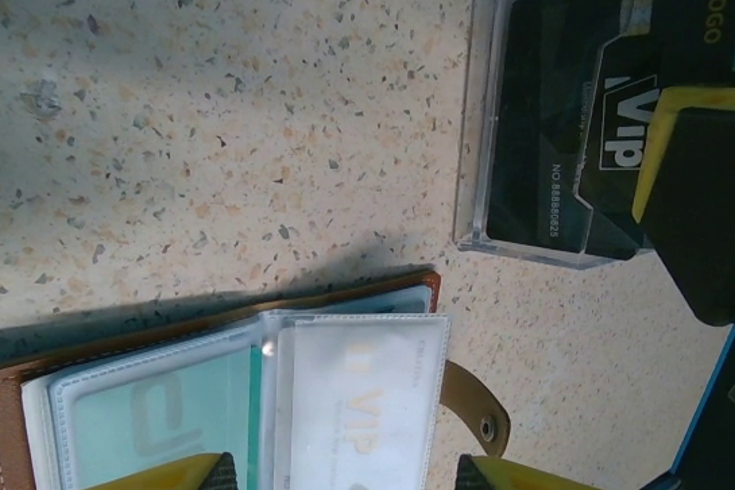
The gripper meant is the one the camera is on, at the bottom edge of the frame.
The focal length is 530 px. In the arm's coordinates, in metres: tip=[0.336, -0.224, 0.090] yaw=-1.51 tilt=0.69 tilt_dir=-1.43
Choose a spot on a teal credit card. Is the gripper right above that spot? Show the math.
Teal credit card: pixel (120, 427)
Where the gripper would land: (185, 335)
Gap right in the picture ~ -0.022 m
Gap up in the picture ~ -0.018 m
Picture right, in the arm's axes = (cos(yaw), sin(yaw)) = (cos(-1.51), sin(-1.51)) = (0.061, -0.998)
Picture up, in the arm's axes = (-sin(yaw), cos(yaw)) = (0.998, 0.061)
Move = gap right * picture right + gap up * picture up = -0.022 * (0.061, -0.998) + (-0.018) * (0.998, 0.061) = (-0.019, 0.021) m
Target = tip + move = (0.336, -0.224) + (-0.019, 0.021) = (0.317, -0.203) m
Length of the move = sqrt((-0.019)**2 + 0.021**2) = 0.028 m
Lined up (within 0.02 m)? 0.028 >= 0.02, so no
